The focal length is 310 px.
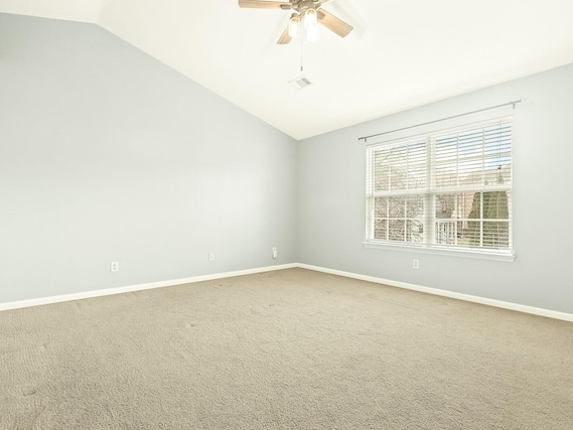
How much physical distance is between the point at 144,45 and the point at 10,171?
7.03 ft

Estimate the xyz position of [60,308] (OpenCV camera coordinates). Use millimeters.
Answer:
(-2365, 983, 3306)

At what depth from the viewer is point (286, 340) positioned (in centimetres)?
247

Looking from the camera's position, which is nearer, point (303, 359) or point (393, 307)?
point (303, 359)

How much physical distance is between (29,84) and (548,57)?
5244 mm

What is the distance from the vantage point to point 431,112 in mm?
3912

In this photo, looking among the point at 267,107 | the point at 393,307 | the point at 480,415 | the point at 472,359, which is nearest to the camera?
the point at 480,415

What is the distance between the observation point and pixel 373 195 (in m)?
4.63

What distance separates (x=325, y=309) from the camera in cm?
328

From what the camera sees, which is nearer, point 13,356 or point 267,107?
point 13,356

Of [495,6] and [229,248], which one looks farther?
[229,248]

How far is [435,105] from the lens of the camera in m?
3.88

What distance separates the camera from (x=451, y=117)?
3712mm

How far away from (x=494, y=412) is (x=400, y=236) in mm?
2928

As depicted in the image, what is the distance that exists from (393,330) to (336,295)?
1212 mm

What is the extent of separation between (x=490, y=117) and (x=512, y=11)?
1.12 meters

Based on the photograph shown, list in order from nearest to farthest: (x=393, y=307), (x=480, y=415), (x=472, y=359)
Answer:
(x=480, y=415), (x=472, y=359), (x=393, y=307)

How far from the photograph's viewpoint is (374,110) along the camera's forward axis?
4337 mm

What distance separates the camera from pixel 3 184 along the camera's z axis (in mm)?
3288

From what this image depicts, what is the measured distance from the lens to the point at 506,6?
248cm

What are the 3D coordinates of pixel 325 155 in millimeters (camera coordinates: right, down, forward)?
(673, -1012, 5305)

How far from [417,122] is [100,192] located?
13.4 ft

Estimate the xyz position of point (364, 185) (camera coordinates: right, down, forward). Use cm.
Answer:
(118, -44, 472)
